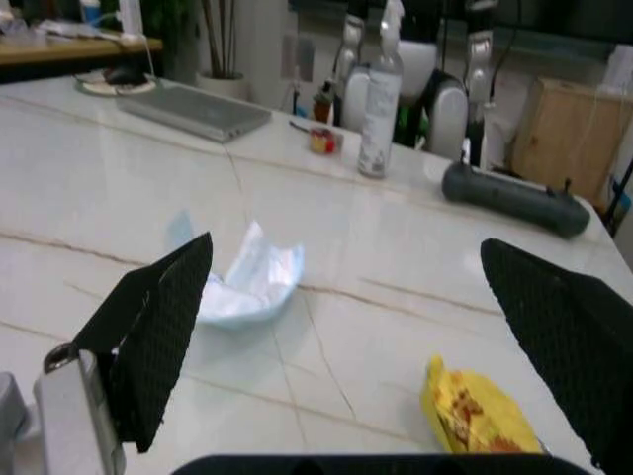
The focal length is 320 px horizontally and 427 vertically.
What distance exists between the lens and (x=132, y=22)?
5.399ft

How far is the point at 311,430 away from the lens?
241 mm

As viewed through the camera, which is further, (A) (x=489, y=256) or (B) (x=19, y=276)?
(B) (x=19, y=276)

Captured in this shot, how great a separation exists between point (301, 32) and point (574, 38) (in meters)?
1.699

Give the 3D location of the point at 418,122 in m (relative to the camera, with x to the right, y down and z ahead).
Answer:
(0.286, -0.241, 0.871)

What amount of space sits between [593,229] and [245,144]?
0.637 meters

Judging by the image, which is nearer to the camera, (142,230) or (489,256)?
(489,256)

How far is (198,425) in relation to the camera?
0.236 metres

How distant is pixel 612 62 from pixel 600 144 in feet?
1.013

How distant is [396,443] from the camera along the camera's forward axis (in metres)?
0.240

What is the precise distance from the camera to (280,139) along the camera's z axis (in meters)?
0.699

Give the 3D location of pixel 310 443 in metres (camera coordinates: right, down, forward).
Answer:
(-0.003, 0.112, 0.234)

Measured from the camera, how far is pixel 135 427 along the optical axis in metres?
0.076

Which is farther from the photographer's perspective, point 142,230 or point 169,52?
point 169,52

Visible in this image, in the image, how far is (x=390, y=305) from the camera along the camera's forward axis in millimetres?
350

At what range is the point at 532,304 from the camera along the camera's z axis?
95 millimetres

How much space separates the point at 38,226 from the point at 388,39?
1.744 feet

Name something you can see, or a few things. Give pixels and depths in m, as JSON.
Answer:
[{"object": "peel", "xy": [470, 417], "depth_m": 0.221}]
